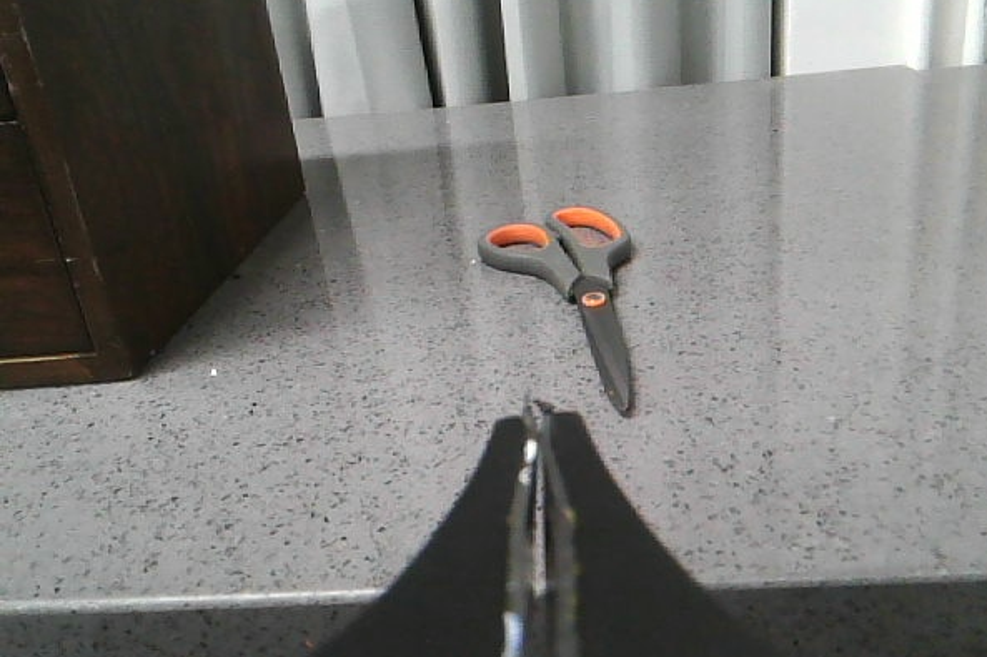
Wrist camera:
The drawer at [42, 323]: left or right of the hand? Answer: left
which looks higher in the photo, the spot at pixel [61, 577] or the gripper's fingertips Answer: the gripper's fingertips
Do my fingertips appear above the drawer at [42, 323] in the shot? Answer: no
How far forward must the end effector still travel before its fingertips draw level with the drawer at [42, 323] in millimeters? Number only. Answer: 213
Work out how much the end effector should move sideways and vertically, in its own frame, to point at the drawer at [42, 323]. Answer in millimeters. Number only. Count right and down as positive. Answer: (-203, 76)
